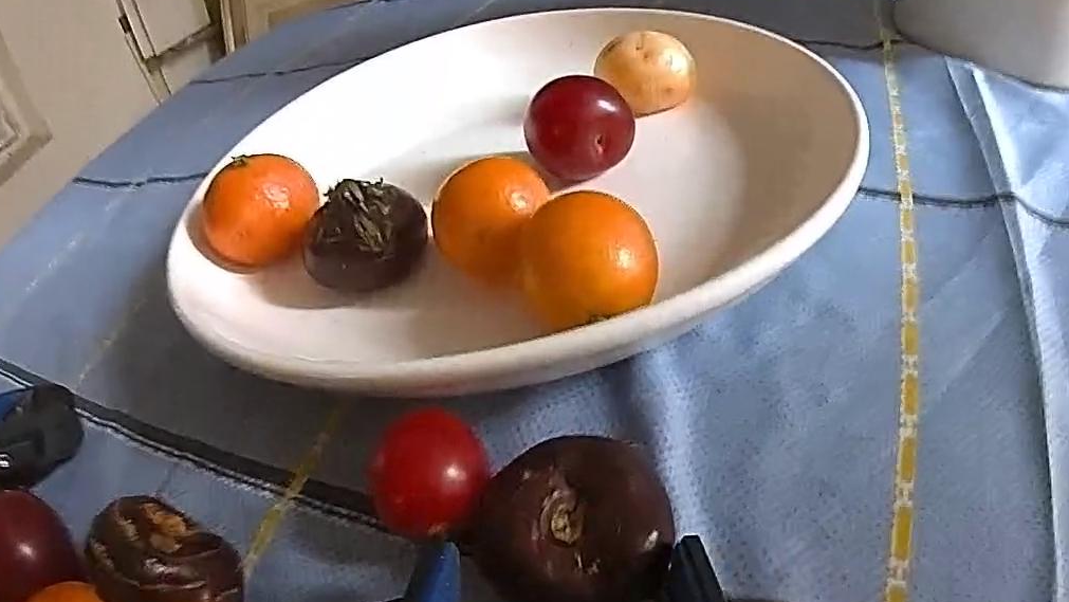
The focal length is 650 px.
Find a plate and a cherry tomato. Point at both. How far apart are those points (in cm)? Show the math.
Plate: pixel (775, 262), depth ≈ 14.2 cm
Cherry tomato: pixel (428, 471), depth ≈ 13.7 cm
Difference in the image plane ≈ 9.0 cm
Depth difference = 14.2 − 13.7 = 0.5 cm
Distance = √(difference in the image plane² + depth difference²) = √(9.0² + 0.5²) = 9.0 cm
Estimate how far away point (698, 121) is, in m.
0.251
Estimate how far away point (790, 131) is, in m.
0.218
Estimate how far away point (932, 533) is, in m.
0.128
